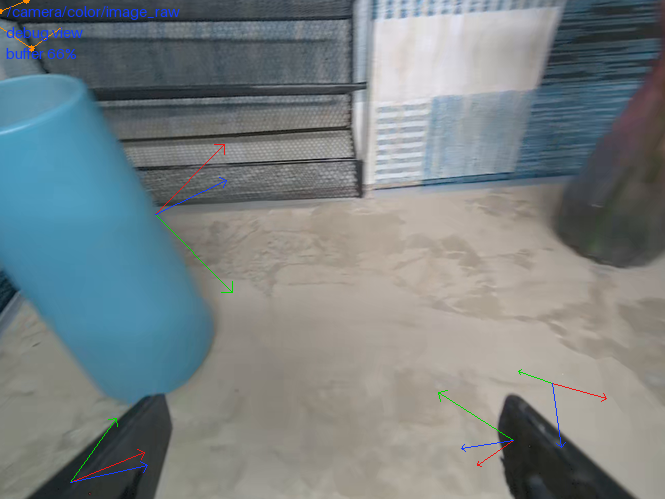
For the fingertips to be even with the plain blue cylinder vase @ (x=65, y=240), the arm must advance 97 millimetres.
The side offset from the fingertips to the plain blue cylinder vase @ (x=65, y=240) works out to 136 millimetres left.
